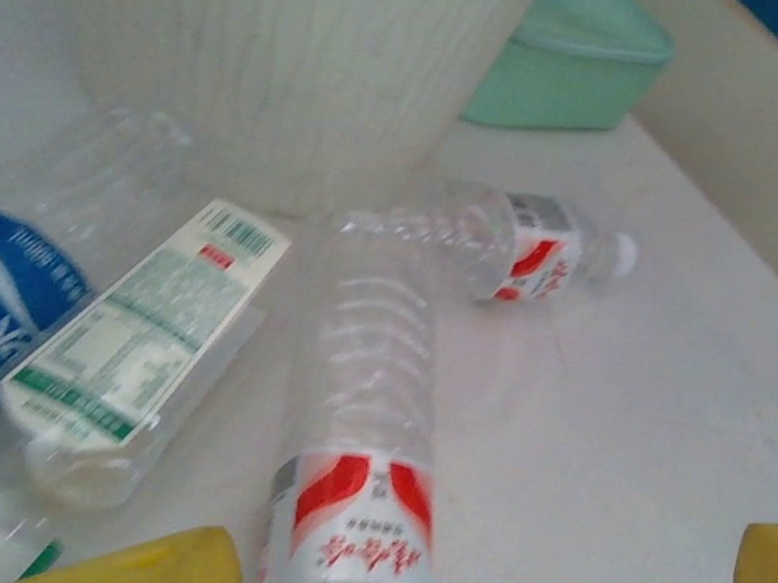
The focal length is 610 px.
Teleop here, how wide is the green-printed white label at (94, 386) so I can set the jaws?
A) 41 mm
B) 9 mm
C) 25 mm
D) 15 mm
A
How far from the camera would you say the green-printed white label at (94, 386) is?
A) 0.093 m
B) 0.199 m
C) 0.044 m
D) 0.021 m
B
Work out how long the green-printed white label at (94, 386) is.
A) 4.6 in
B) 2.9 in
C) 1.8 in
A
